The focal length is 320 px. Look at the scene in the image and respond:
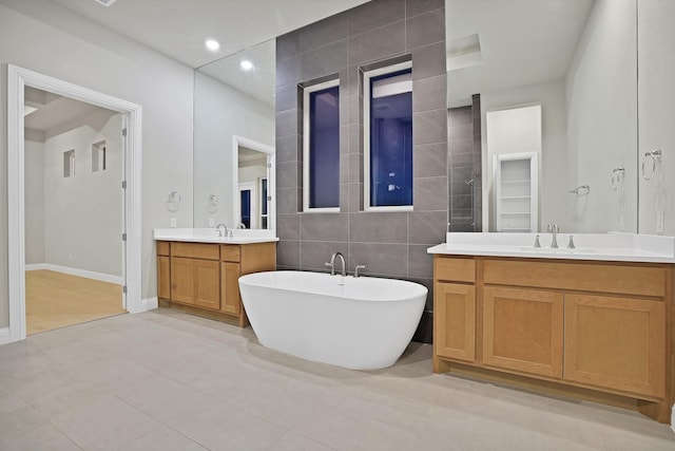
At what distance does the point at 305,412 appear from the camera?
5.65 ft

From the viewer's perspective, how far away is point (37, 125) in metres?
6.62

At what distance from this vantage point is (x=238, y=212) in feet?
12.8

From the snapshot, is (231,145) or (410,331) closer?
(410,331)

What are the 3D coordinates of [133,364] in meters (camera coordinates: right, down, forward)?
(-1.45, 0.99, 2.30)

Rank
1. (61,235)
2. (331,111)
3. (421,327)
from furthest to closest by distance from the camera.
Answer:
(61,235) → (331,111) → (421,327)

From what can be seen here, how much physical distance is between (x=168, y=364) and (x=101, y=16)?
3.37 metres

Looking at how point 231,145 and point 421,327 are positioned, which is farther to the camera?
point 231,145

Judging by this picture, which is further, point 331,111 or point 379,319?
point 331,111

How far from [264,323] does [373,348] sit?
0.91 meters

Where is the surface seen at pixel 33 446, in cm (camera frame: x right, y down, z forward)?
(-137, 100, 146)

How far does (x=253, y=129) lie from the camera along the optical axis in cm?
384

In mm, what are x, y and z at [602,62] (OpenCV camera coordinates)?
(1738, -1064, 2113)

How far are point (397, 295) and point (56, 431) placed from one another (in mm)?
2173

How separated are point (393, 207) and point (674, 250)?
6.15ft

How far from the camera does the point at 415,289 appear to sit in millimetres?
2469

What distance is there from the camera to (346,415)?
1693 millimetres

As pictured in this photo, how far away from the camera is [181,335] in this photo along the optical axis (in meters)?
2.93

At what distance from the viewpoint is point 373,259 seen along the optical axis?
3018mm

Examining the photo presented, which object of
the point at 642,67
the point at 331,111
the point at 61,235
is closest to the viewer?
the point at 642,67

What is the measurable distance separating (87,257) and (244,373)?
5.32 metres

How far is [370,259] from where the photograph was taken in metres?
3.03

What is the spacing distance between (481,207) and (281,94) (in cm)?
241
